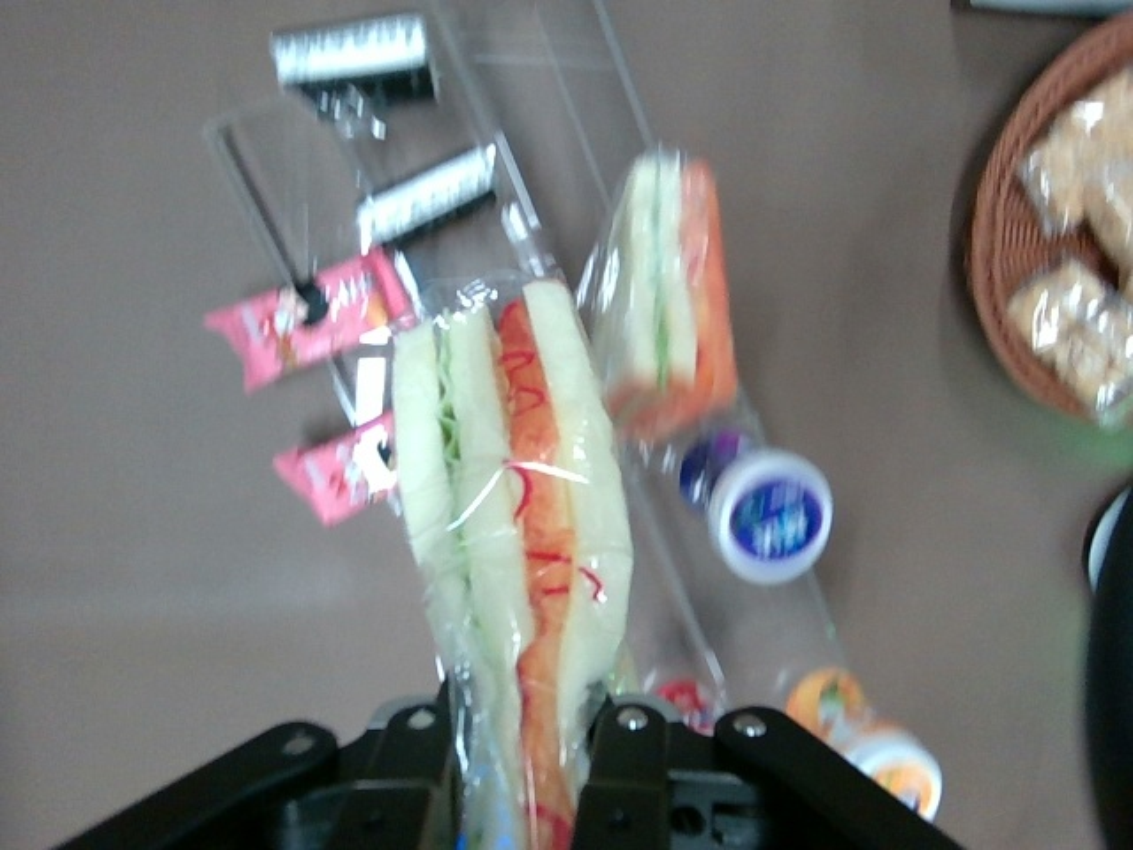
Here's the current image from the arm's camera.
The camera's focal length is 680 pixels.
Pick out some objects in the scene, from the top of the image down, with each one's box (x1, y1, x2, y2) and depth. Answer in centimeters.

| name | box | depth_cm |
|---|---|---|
| clear plastic container | [205, 0, 650, 425] | 48.0 |
| brown wicker basket | [967, 12, 1133, 418] | 52.0 |
| pink candy packet | [204, 250, 414, 393] | 43.1 |
| pink candy packet | [274, 413, 397, 526] | 45.5 |

